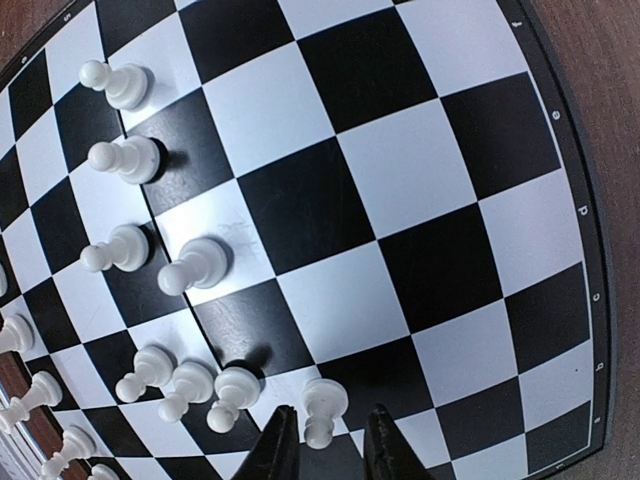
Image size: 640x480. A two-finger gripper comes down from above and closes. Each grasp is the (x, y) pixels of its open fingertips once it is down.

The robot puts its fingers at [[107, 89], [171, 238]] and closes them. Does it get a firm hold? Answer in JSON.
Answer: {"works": false, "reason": "blocked"}

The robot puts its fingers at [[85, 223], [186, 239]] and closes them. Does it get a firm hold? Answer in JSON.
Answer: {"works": false, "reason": "misses"}

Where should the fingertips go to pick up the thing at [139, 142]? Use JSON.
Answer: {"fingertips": [[123, 210], [154, 116]]}

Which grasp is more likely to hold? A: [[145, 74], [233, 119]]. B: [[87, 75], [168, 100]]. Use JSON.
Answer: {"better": "B", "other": "finger_hits_object"}

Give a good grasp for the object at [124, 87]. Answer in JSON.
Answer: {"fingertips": [[78, 66], [191, 101]]}

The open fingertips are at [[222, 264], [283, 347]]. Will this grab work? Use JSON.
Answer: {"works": false, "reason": "finger_hits_object"}

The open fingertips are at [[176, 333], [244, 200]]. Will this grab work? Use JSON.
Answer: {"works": true}

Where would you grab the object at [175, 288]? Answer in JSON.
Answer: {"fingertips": [[175, 211], [233, 317]]}

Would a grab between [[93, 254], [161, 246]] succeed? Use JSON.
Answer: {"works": true}

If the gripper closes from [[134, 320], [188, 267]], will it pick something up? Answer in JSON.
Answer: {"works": false, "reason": "misses"}

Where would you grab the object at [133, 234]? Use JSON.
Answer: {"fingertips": [[99, 199], [148, 296]]}

